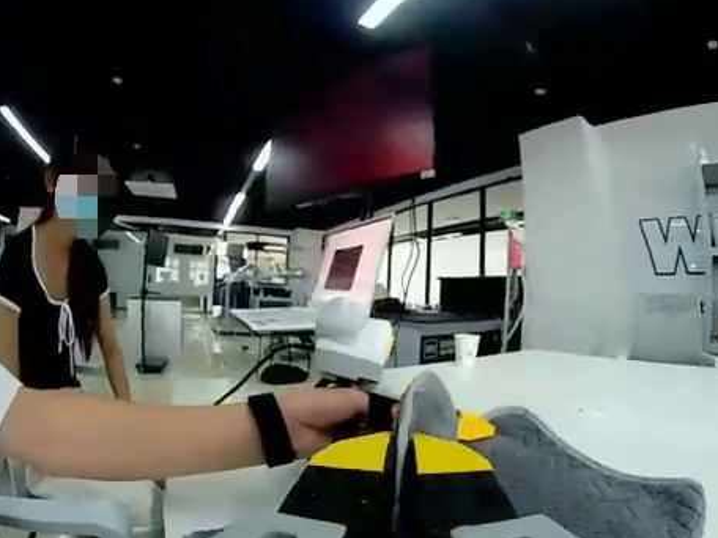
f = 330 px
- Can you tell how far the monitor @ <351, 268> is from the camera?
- approximately 831 mm
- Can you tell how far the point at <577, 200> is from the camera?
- approximately 2253 mm
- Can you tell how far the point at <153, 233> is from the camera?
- approximately 3008 mm
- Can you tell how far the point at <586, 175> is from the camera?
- approximately 2173 mm
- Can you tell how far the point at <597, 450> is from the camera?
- approximately 286 mm
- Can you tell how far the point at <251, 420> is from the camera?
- approximately 239 mm
